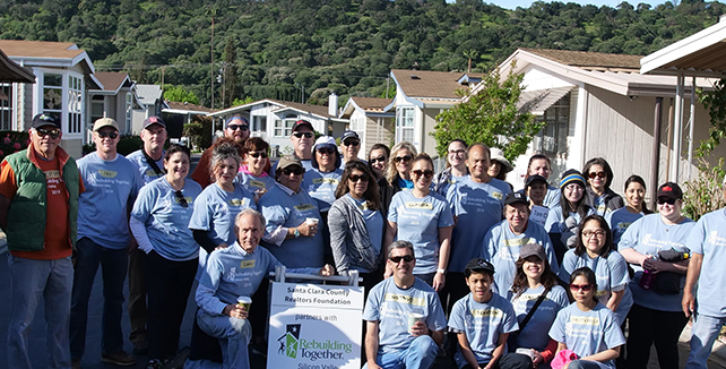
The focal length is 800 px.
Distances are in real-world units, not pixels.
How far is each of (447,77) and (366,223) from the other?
30.4 meters

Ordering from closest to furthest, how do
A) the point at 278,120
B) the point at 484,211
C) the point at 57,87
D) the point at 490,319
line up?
the point at 490,319 < the point at 484,211 < the point at 57,87 < the point at 278,120

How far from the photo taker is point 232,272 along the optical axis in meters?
6.24

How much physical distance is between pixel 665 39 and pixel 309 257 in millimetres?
78852

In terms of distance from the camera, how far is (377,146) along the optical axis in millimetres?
8010

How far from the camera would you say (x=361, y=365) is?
20.8ft

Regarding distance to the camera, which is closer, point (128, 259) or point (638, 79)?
point (128, 259)

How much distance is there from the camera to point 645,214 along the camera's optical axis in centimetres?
694

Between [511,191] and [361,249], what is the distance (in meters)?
1.51

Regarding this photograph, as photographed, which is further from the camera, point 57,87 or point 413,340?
point 57,87

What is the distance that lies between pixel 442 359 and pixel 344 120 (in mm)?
49593

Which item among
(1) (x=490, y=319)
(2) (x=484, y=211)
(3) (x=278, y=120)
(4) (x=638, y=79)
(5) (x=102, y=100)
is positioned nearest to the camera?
(1) (x=490, y=319)

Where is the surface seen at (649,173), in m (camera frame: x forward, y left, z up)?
(17.25, -6.29, 0.24)

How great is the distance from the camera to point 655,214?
6467 millimetres

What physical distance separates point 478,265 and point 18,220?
3.28m

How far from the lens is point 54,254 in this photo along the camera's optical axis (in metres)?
5.75

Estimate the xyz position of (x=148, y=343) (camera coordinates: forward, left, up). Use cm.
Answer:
(647, 173, -129)

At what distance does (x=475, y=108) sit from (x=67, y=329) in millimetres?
15431

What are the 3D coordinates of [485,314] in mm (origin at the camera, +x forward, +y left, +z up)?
(5949, -927, -977)

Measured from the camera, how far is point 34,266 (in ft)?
18.6

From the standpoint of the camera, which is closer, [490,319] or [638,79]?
[490,319]

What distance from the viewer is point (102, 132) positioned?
21.5 feet

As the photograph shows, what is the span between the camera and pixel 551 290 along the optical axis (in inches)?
243
